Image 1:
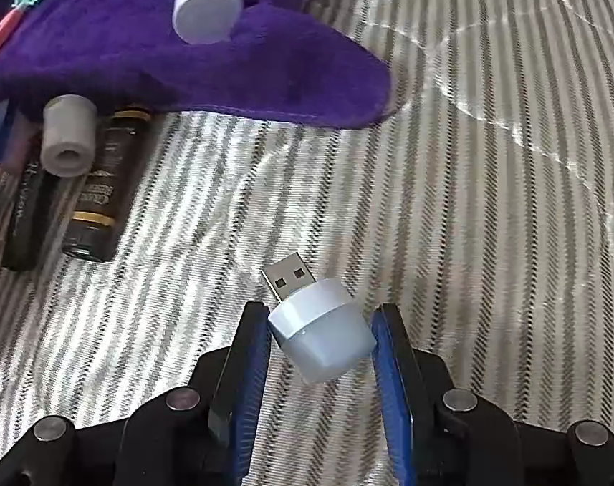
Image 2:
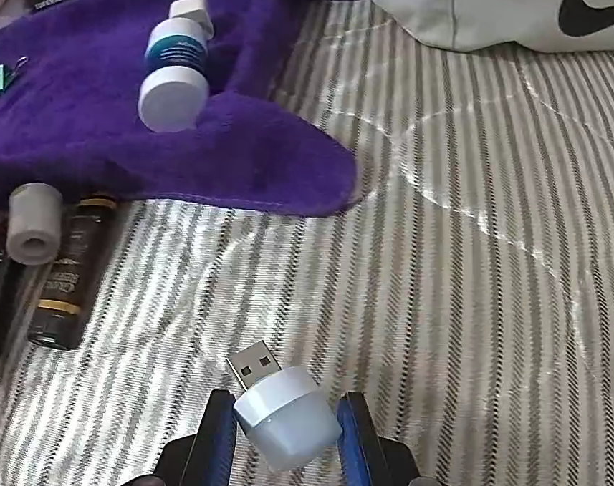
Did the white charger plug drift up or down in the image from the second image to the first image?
up

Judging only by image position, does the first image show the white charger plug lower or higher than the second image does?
higher

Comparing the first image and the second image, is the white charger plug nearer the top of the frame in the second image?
no

